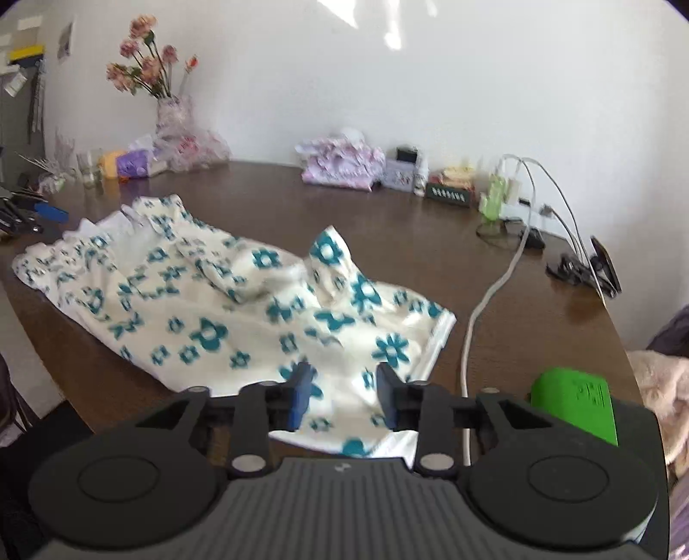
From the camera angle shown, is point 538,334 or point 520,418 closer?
point 520,418

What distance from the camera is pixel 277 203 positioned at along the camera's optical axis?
56.2cm

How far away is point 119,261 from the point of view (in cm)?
32.7

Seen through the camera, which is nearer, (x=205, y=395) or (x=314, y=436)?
(x=205, y=395)

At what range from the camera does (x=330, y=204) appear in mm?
574

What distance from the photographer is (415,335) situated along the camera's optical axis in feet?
0.850

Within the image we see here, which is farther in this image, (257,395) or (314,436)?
(314,436)

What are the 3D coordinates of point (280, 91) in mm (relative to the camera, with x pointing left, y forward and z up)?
(189, 803, 592)

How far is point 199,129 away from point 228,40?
338 millimetres

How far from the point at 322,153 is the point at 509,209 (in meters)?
0.418

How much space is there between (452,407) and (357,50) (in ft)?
2.901

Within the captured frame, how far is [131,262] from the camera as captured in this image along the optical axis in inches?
12.86

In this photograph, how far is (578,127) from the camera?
0.531 metres

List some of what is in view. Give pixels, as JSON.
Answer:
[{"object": "dress", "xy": [224, 302]}]

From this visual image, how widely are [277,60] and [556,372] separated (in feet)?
3.267

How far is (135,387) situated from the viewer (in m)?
0.192

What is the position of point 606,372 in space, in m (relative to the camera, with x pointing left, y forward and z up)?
(-0.261, 0.236, -0.080)

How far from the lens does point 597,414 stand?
0.158 meters
